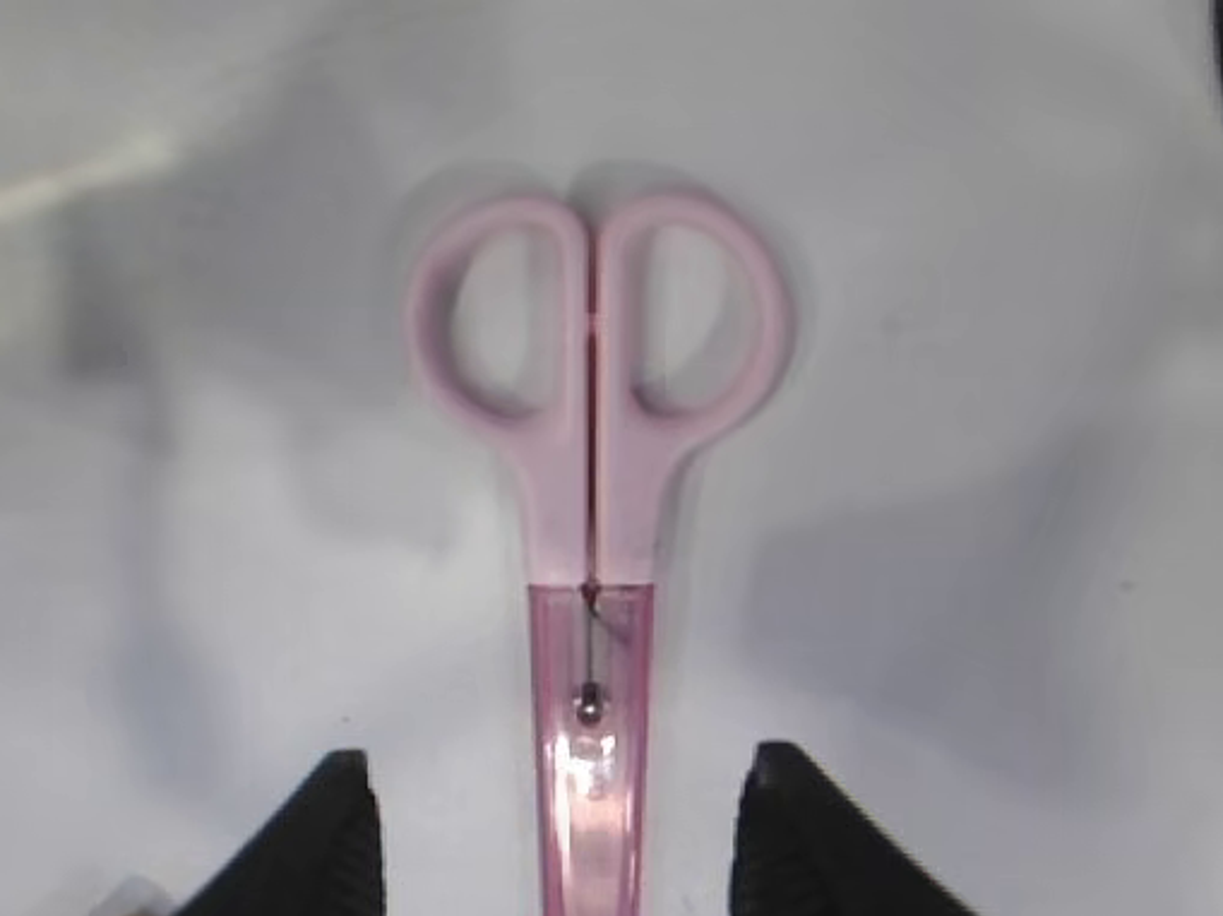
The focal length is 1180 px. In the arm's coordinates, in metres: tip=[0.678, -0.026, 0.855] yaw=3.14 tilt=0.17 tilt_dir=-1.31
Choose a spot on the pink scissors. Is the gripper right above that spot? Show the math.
Pink scissors: at (594, 554)
Where the gripper would land: (560, 607)
Error right in the picture ≈ 0.005 m
Error up in the picture ≈ 0.008 m
Picture right, in the arm's axes = (cos(yaw), sin(yaw)) = (cos(3.14), sin(3.14)) = (-1.000, 0.002)
Picture up, in the arm's axes = (-sin(yaw), cos(yaw)) = (-0.002, -1.000)
Move = error right × picture right + error up × picture up = 0.005 × (-1.000, 0.002) + 0.008 × (-0.002, -1.000) = (-0.005, -0.008) m
Target = tip + move = (0.678, -0.026) + (-0.005, -0.008) = (0.673, -0.034) m
Length of the move = √((-0.005)² + (-0.008)²) = 0.009 m
Lined up (within 0.02 m)? 0.009 < 0.02, so yes
